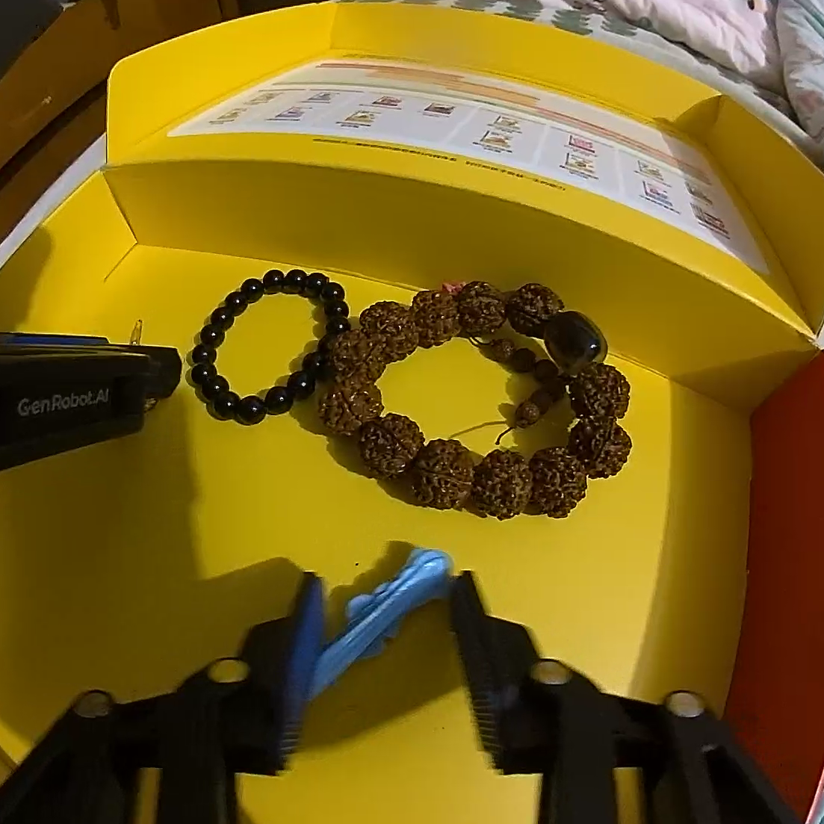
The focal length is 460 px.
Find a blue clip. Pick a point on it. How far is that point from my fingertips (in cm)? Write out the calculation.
Where the fingertips would meet: pixel (390, 599), depth: about 12.9 cm
Blue clip: pixel (376, 616), depth: about 11.8 cm
Forward = object depth - fingertip depth = 11.8 - 12.9 = -1.1 cm
Right of the fingertips: about -0.4 cm
Down from the fingertips: about 0.2 cm
Straight-line distance = sqrt(forward^2 + right^2 + down^2) = sqrt((-1.1)^2 + (-0.4)^2 + 0.2^2) = 1.2 cm
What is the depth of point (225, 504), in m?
0.145
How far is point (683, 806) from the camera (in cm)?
4.3
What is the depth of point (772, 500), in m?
0.127
